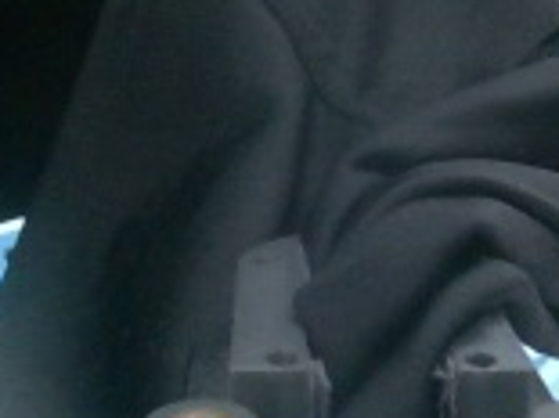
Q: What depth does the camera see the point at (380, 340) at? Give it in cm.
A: 8.8 centimetres
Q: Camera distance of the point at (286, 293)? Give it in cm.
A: 9.6 centimetres
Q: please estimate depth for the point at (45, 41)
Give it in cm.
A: 86.7 centimetres
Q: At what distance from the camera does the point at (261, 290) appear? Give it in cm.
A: 9.7 centimetres
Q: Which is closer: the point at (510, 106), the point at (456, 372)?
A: the point at (456, 372)
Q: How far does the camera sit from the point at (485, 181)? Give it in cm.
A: 9.6 centimetres
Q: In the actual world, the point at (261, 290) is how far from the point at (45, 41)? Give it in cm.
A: 83.4 centimetres
